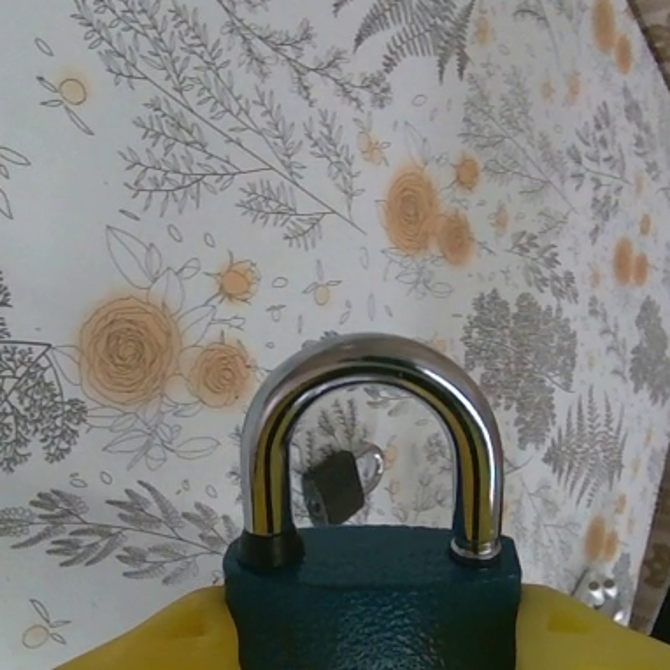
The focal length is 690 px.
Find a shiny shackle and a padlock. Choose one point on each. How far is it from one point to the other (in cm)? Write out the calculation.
Shiny shackle: at (402, 363), depth ~ 7.7 cm
Padlock: at (377, 628), depth ~ 8.3 cm
Difference in the image plane ~ 3.2 cm
Depth difference = 8.3 - 7.7 = 0.6 cm
Total distance = sqrt(difference in the image plane**2 + depth difference**2) = sqrt(3.2**2 + 0.6**2) = 3.3 cm
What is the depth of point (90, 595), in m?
0.25
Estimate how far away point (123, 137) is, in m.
0.24
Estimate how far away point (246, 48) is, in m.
0.27
